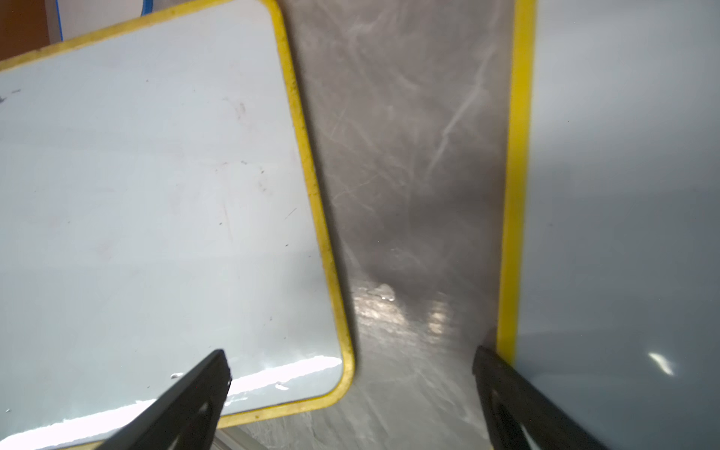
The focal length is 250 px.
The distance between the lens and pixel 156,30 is 15 cm.
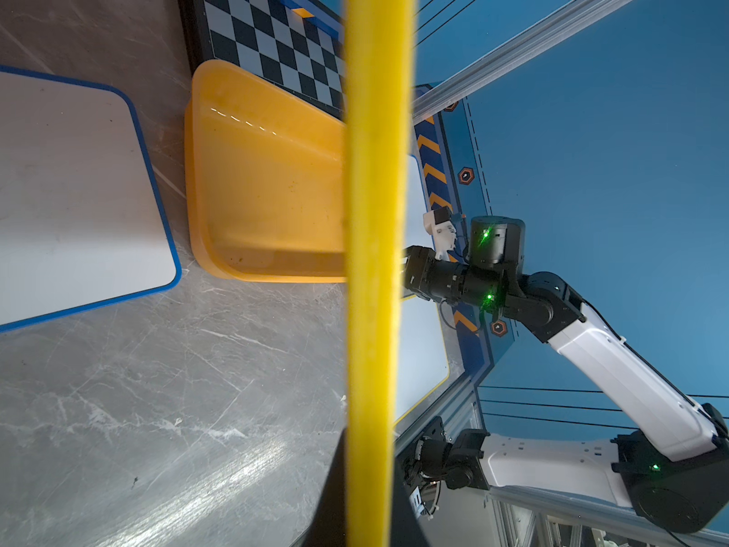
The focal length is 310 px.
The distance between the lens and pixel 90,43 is 32 cm.
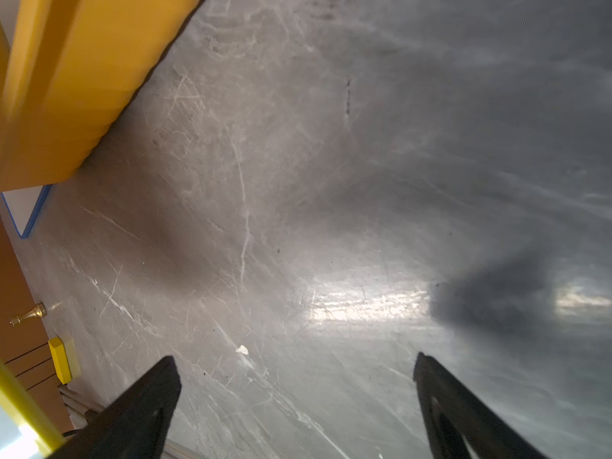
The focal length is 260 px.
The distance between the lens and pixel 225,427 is 24 cm.
